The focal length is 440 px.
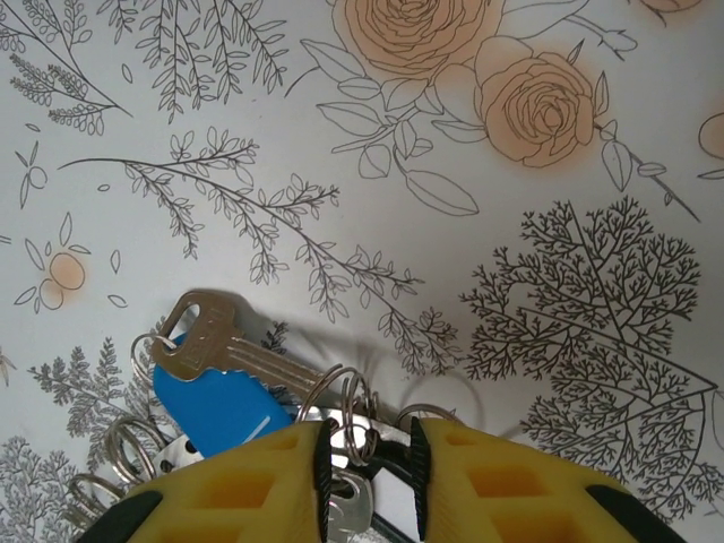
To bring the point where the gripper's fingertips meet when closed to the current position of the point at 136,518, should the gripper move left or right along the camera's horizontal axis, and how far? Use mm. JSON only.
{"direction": "left", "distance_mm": 32}

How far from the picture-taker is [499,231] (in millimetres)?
112

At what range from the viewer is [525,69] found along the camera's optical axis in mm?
107

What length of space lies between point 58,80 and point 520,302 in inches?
5.83

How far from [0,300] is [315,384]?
4.40 inches

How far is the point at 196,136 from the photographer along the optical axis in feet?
0.408

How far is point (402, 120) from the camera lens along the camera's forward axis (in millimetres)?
114

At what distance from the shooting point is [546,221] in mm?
110

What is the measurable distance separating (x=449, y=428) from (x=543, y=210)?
59 mm

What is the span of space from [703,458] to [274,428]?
0.353ft

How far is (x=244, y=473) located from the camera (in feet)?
0.230

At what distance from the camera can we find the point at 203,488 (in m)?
0.065

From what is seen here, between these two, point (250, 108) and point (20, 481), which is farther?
point (20, 481)

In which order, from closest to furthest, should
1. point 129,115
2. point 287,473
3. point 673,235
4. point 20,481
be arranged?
1. point 287,473
2. point 673,235
3. point 129,115
4. point 20,481

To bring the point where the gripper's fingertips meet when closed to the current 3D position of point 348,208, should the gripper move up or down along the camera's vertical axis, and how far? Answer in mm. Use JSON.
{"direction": "up", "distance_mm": 52}

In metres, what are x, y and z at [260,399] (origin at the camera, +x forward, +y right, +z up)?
(0.113, -0.027, -0.033)

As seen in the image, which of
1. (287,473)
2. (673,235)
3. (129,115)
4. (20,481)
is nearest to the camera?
(287,473)

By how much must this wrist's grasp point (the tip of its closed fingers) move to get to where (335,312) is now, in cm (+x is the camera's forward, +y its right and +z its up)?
(2.9, -0.9, 2.4)

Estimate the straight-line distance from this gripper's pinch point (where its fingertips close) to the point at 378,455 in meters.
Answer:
0.031

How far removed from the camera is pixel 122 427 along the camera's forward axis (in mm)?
139

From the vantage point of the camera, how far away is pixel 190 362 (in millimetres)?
119

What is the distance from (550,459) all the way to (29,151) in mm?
163

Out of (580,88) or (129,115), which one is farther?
(129,115)

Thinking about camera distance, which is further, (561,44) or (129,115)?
(129,115)

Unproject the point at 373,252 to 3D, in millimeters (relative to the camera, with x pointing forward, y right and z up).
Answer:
(119, 2, 5)

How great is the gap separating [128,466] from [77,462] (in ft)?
0.063

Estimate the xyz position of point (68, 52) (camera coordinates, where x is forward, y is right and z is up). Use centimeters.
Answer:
(12.9, -8.8, 6.5)
